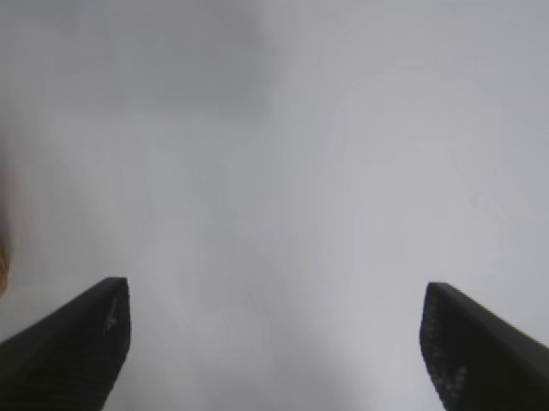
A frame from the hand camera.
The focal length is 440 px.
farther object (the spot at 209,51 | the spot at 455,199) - The spot at 455,199.
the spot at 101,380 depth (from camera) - 103 mm.
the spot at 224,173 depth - 265 mm.
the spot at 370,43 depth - 242 mm.
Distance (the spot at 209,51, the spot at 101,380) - 180 mm.
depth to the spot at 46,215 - 276 mm.
